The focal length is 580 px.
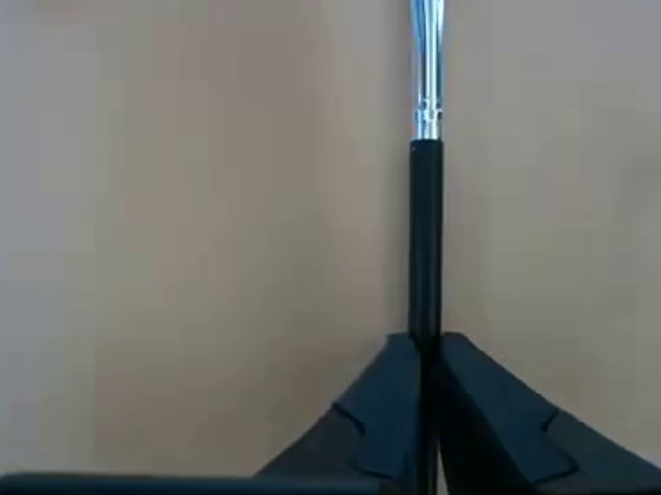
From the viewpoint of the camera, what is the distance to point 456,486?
85 millimetres

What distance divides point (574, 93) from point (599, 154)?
0.041 ft

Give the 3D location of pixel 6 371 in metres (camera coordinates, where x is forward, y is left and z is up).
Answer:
(0.100, 0.055, -0.021)

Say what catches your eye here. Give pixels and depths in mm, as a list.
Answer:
- makeup brush [426, 170]: 104 mm

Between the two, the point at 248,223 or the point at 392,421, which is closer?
the point at 392,421

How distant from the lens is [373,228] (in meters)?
0.10

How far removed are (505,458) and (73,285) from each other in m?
0.08

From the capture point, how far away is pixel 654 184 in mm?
106

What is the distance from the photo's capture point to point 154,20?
0.11m

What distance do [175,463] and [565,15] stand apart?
4.30 inches

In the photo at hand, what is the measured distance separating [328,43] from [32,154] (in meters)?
0.06

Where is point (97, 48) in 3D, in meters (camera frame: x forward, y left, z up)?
(0.107, 0.042, 0.036)

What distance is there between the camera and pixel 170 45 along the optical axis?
107 millimetres

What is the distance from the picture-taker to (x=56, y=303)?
4.00 inches

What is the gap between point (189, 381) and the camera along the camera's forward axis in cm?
10.0

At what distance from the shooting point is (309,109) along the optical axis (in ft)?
0.35

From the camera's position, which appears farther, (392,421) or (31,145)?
(31,145)
